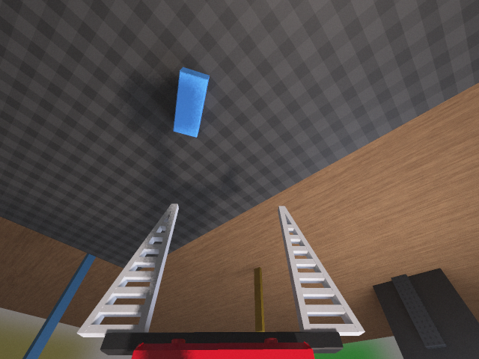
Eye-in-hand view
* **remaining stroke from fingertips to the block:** 14.5 centimeters
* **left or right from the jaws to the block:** Left
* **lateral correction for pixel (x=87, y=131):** Left
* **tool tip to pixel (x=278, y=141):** 17.4 centimeters
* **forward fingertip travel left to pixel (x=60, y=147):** 16.8 centimeters
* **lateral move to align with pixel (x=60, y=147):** Left 24.4 centimeters
